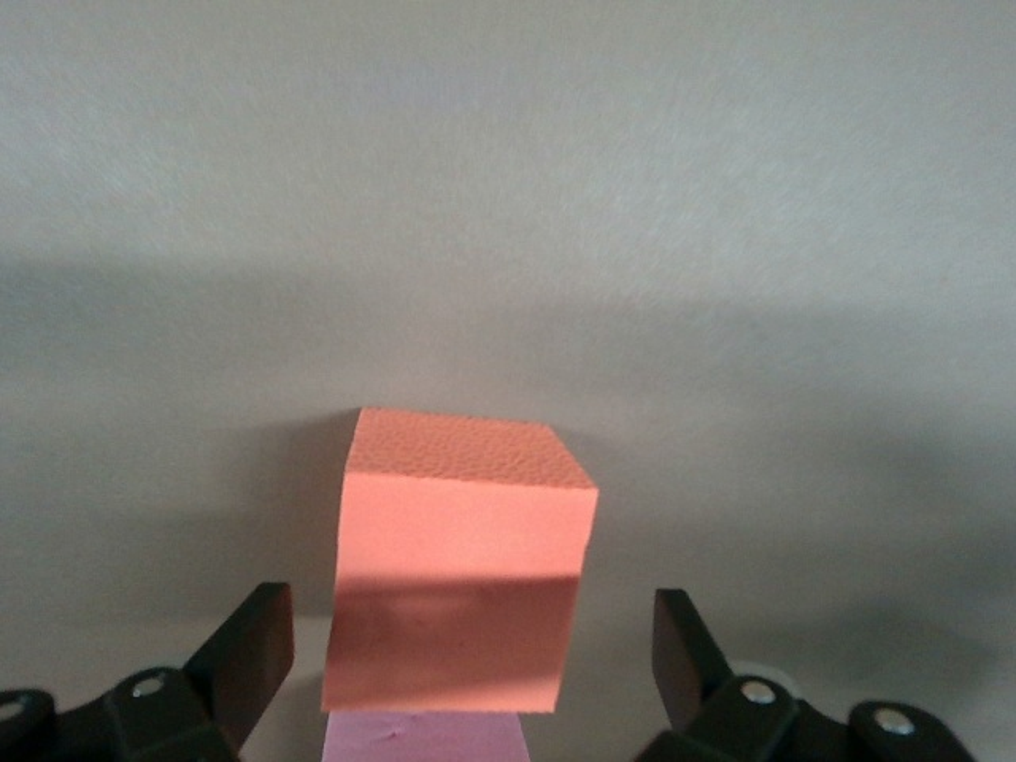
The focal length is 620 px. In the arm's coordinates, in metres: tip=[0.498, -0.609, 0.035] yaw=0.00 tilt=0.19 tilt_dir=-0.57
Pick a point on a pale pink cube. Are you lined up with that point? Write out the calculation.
Pale pink cube: pixel (424, 737)
Where the gripper would land: (474, 620)
Offset right in the picture ≈ -0.016 m
Offset up in the picture ≈ -0.045 m
Picture right, in the arm's axes = (cos(yaw), sin(yaw)) = (cos(0.00), sin(0.00)) = (1.000, 0.000)
Picture up, in the arm's axes = (-sin(yaw), cos(yaw)) = (0.000, 1.000)
Move = offset right × picture right + offset up × picture up = -0.016 × (1.000, 0.000) + (-0.045) × (0.000, 1.000) = (-0.016, -0.045) m
Goal = tip + move = (0.498, -0.609) + (-0.016, -0.045) = (0.482, -0.654) m
Length of the move = √((-0.016)² + (-0.045)²) = 0.048 m
Lined up (within 0.02 m)? 0.048 ≥ 0.02, so no
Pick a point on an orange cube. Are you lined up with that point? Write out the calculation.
Orange cube: pixel (459, 554)
Where the gripper would land: (474, 620)
Offset right in the picture ≈ -0.005 m
Offset up in the picture ≈ 0.029 m
Picture right, in the arm's axes = (cos(yaw), sin(yaw)) = (cos(0.00), sin(0.00)) = (1.000, 0.000)
Picture up, in the arm's axes = (-sin(yaw), cos(yaw)) = (0.000, 1.000)
Move = offset right × picture right + offset up × picture up = -0.005 × (1.000, 0.000) + 0.029 × (0.000, 1.000) = (-0.005, 0.029) m
Goal = tip + move = (0.498, -0.609) + (-0.005, 0.029) = (0.493, -0.580) m
Length of the move = √((-0.005)² + 0.029²) = 0.029 m
Lined up (within 0.02 m)? 0.029 ≥ 0.02, so no
